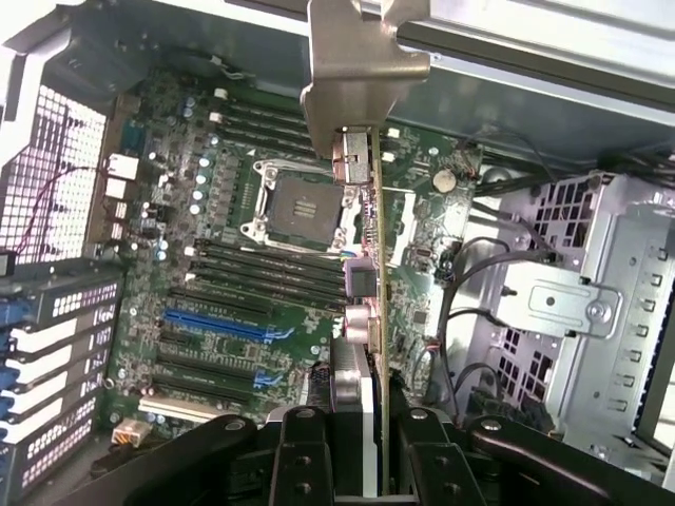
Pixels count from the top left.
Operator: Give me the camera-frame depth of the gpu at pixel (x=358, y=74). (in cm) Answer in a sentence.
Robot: In this image, the depth of the gpu at pixel (x=358, y=74) is roughly 9.3 cm.
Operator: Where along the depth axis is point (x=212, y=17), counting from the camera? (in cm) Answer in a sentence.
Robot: In this image, the depth of point (x=212, y=17) is roughly 21.9 cm.
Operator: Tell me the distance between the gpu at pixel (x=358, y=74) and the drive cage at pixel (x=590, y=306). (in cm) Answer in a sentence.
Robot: The segment joining the gpu at pixel (x=358, y=74) and the drive cage at pixel (x=590, y=306) has a length of 27.7 cm.
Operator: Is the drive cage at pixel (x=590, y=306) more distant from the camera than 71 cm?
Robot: No
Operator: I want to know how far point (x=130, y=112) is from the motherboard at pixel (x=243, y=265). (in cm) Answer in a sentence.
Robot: The segment joining point (x=130, y=112) and the motherboard at pixel (x=243, y=265) has a length of 15.6 cm.
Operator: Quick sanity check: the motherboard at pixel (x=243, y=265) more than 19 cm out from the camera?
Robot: Yes
